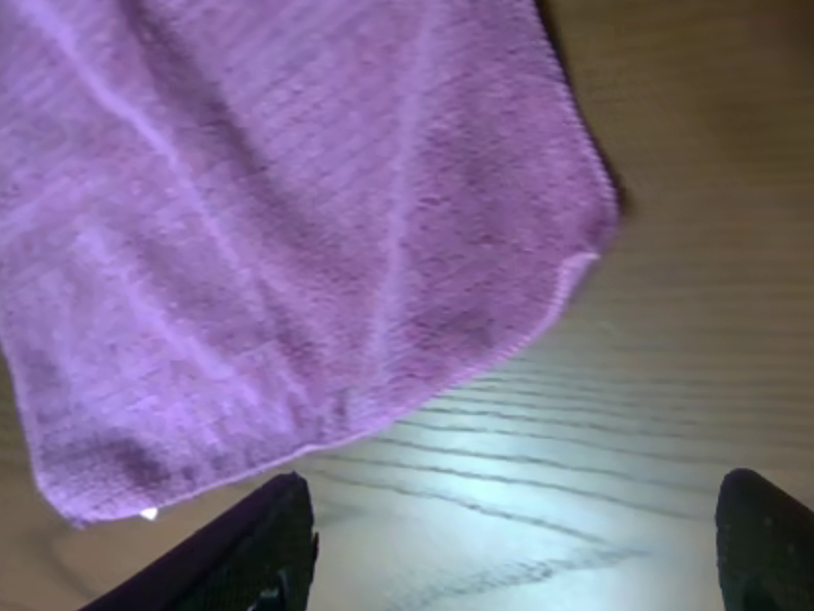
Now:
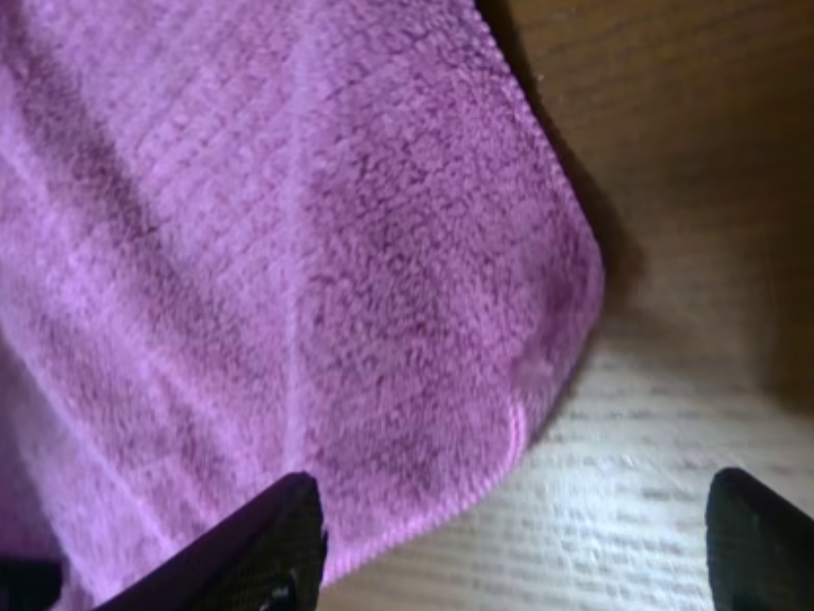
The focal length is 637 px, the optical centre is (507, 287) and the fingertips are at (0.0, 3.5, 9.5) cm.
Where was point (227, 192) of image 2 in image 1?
[333, 143]
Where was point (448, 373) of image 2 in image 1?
[503, 268]
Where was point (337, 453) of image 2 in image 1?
[427, 319]
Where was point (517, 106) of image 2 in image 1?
[564, 101]
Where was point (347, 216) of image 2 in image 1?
[451, 160]
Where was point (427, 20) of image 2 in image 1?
[518, 42]
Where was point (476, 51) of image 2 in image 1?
[544, 65]
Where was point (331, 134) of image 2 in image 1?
[447, 106]
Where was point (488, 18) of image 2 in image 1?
[553, 45]
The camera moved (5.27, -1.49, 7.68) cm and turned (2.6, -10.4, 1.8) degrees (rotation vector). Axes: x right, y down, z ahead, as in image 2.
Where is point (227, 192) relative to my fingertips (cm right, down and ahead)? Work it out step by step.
Match in image 1: (333, 143)
Lens distortion: small
Corrected for the turn = (333, 143) rotated by (-2.6, 10.4, -1.8) degrees = (450, 181)
Disparity in x = 450 - 227 = 223 px
Pixels from centre = 450 - 507 = -57 px
Depth = (focal length * move right - pixels from centre * move ahead) / disparity = (637 * 5.27 - (-57) * 7.68) / 223 = (3356.99 - (-437.76)) / 223 = 3794.75 / 223 = 17.0 cm
Right of the camera = (x - centre x) * depth / focal length = (227 - 507) * 17.0 / 637 = -7.5 cm
Down from the camera = (y - centre y) * depth / focal length = (192 - 287) * 17.0 / 637 = -2.5 cm
From the fingertips = (right, down, depth) - fingertips = (-7.5, -2.5, 17.0) - (0.0, 3.5, 9.5) = (-7.5, -6.0, 7.5) cm
Is that point where the fingertips would close? no
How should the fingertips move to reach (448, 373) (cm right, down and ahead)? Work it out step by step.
Match in image 1: (503, 268)
Lens distortion: small
Corrected for the turn = (503, 268) rotated by (-2.6, 10.4, -1.8) degrees = (620, 295)
Disparity in x = 620 - 448 = 172 px
Pixels from centre = 620 - 507 = 113 px
Depth = (focal length * move right - pixels from centre * move ahead) / disparity = (637 * 5.27 - 113 * 7.68) / 172 = (3356.99 - 867.84) / 172 = 2489.15 / 172 = 14.5 cm
Right of the camera = (x - centre x) * depth / focal length = (448 - 507) * 14.5 / 637 = -1.3 cm
Down from the camera = (y - centre y) * depth / focal length = (373 - 287) * 14.5 / 637 = 2.0 cm
From the fingertips = (right, down, depth) - fingertips = (-1.3, 2.0, 14.5) - (0.0, 3.5, 9.5) = (-1.3, -1.5, 5.0) cm
Is that point where the fingertips would close? no
